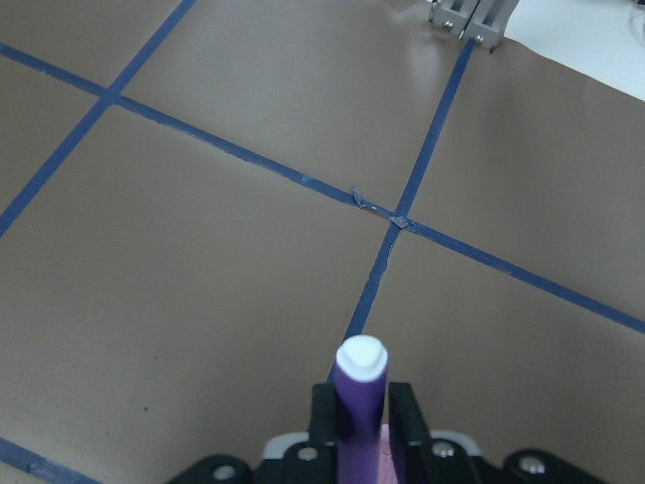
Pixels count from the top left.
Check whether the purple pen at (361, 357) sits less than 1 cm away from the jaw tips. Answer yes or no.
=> No
